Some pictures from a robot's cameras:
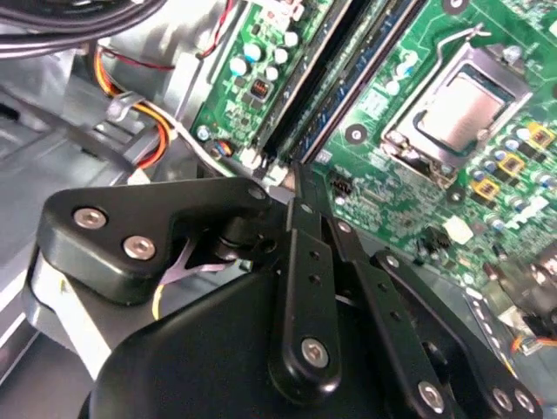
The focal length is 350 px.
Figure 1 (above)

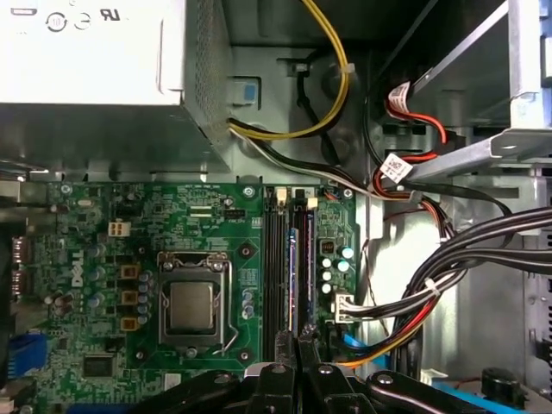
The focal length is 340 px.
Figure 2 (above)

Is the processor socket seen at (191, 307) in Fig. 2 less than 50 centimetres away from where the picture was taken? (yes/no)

Yes

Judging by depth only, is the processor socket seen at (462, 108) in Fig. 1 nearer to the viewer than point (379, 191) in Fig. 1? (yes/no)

Yes

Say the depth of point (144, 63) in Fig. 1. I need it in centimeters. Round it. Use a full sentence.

Point (144, 63) in Fig. 1 lies at roughly 19 centimetres from the camera.

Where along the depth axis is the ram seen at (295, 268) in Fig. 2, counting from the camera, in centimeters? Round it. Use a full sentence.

As far as I can tell, the ram seen at (295, 268) in Fig. 2 is 24 centimetres from the camera.

